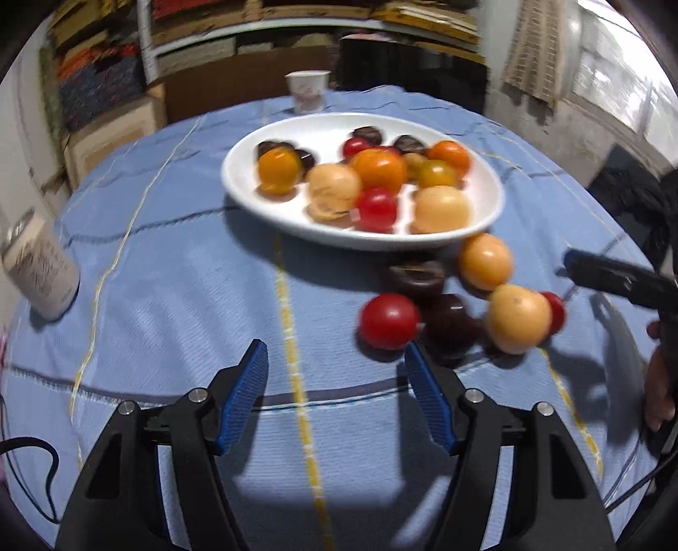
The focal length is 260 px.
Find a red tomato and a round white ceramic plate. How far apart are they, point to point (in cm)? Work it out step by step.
Red tomato: at (389, 320), depth ≈ 12.0 cm
Round white ceramic plate: at (323, 132), depth ≈ 28.4 cm
Gap across the image ≈ 20.3 cm
Depth gap = 28.4 - 12.0 = 16.4 cm
Straight-line distance = √(gap across the image² + depth gap²) = √(20.3² + 16.4²) = 26.1 cm
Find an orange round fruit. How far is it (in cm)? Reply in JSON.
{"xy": [450, 151], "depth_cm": 20.4}
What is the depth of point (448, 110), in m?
0.474
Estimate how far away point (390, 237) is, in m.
0.134
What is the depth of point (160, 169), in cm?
28.3
